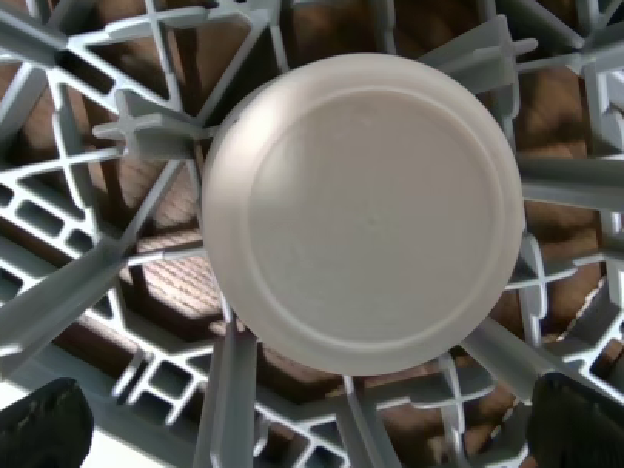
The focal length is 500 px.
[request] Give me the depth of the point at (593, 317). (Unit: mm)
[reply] roughly 204 mm
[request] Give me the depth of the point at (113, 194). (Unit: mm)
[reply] roughly 181 mm
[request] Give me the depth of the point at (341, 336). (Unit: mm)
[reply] roughly 113 mm
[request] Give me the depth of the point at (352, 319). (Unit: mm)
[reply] roughly 112 mm
